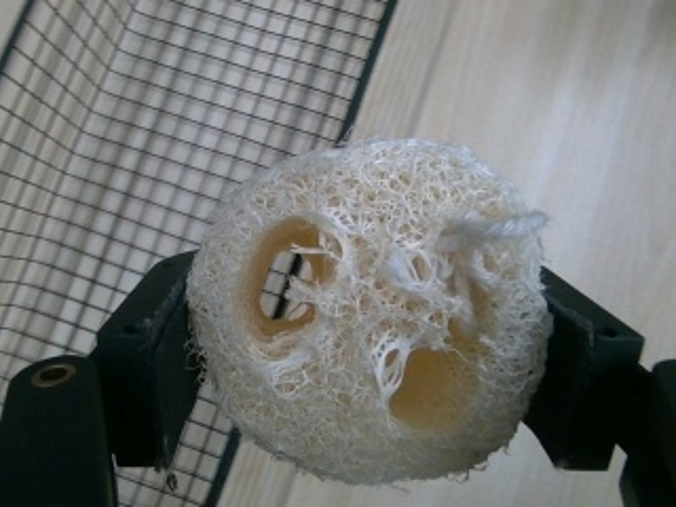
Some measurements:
**Question:** Determine the distance from the table at pixel column 617, row 127 to the surface at column 279, row 398.
[a] 275mm [b] 165mm [c] 99mm
**Answer:** [a]

**Question:** Am I right that the loofah sponge at pixel column 370, row 307 is closer to the camera than the table at pixel column 617, row 127, or not?
[a] Yes [b] No
**Answer:** [a]

**Question:** What's the distance from my viewpoint to the surface at column 455, row 290?
[a] 112mm [b] 52mm [c] 76mm [d] 165mm
**Answer:** [c]

**Question:** What distance separates the loofah sponge at pixel column 370, row 307 from the surface at column 565, row 436?
[a] 20mm [b] 37mm
**Answer:** [b]

**Question:** i need the depth for the surface at column 239, row 252
[a] 76mm [b] 172mm [c] 115mm [d] 259mm
**Answer:** [a]

**Question:** For the surface at column 565, row 436 and the surface at column 212, row 172, which is farther from the camera?
[a] the surface at column 212, row 172 [b] the surface at column 565, row 436
**Answer:** [a]

